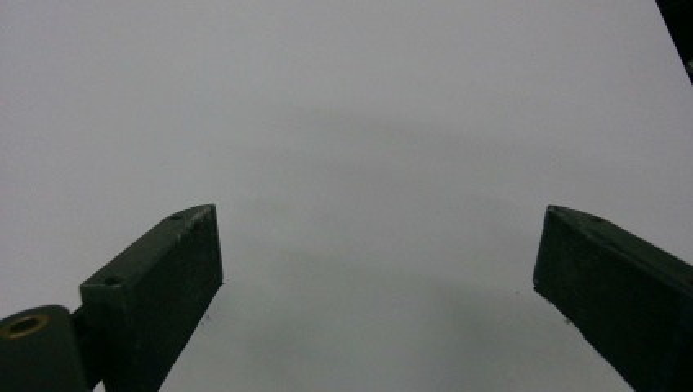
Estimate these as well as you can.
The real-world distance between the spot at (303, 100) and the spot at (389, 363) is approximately 114 millimeters.
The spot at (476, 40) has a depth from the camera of 191 millimeters.
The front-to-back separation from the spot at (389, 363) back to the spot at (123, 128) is 45 millimeters.
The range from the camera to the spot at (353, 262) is 122 millimeters.
